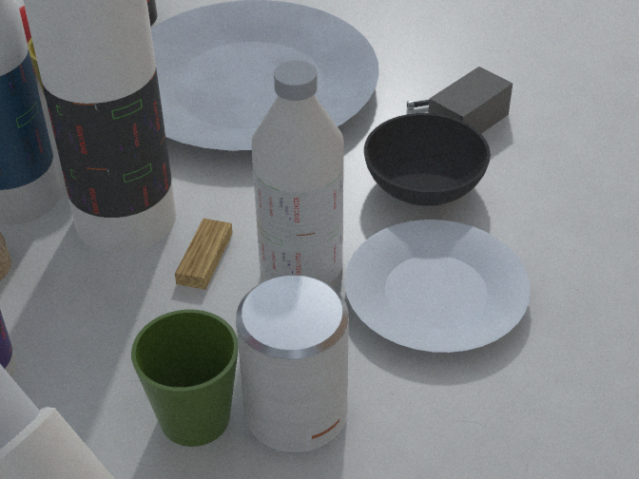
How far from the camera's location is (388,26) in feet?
3.752

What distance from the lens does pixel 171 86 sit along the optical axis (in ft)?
3.471

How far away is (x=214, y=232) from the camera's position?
891 mm

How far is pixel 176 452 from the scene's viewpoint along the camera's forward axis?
74.6 cm

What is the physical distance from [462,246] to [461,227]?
1.9cm

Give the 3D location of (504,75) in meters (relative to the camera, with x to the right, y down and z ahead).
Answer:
(0.187, -0.166, 1.075)

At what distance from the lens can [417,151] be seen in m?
0.973

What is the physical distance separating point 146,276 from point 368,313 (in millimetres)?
189

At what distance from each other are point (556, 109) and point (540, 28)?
0.144 meters

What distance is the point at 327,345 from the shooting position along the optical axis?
0.676 m

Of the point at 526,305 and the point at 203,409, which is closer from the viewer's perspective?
the point at 203,409

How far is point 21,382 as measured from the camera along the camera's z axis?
31.22 inches

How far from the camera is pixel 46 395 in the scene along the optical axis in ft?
2.571

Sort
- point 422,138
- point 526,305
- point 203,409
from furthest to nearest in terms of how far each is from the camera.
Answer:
point 422,138, point 526,305, point 203,409

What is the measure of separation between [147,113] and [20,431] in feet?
1.257

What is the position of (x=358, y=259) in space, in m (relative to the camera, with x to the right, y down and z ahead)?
(0.032, 0.017, 0.865)

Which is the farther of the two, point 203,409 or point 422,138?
point 422,138
